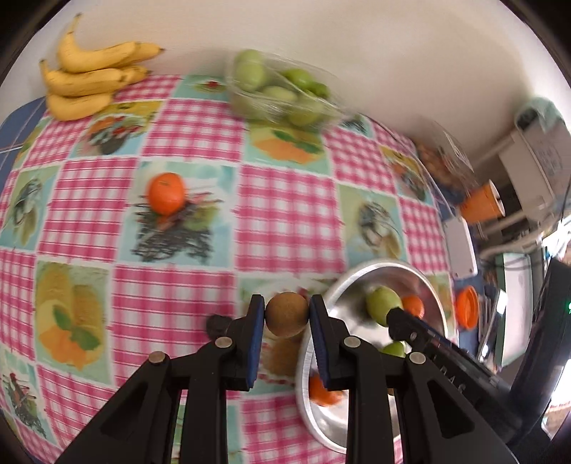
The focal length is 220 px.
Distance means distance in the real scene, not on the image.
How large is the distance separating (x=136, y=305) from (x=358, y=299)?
0.231 metres

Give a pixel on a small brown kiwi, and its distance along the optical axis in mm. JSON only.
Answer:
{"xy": [286, 314], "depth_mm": 114}

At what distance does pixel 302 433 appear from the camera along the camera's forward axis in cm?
16.8

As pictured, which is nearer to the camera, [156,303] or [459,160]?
[156,303]

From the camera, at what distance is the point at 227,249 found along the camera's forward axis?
0.680 ft

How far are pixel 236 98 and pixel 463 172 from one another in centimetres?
45.9

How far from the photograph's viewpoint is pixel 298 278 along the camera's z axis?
22.2 centimetres

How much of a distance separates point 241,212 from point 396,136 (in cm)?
39.3

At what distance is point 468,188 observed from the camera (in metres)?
0.420

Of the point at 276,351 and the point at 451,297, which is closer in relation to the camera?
the point at 276,351

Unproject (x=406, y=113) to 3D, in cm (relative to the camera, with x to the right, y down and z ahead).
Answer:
(26.6, -28.8, 36.1)

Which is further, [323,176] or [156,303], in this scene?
[323,176]

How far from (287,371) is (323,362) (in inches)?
5.46

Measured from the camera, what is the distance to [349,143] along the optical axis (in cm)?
32.4

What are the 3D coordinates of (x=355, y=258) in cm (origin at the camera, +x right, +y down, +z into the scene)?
(8.5, 1.5, 25.4)

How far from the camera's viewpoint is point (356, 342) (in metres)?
0.075

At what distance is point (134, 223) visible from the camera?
18.2cm

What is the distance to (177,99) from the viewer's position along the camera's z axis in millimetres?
244
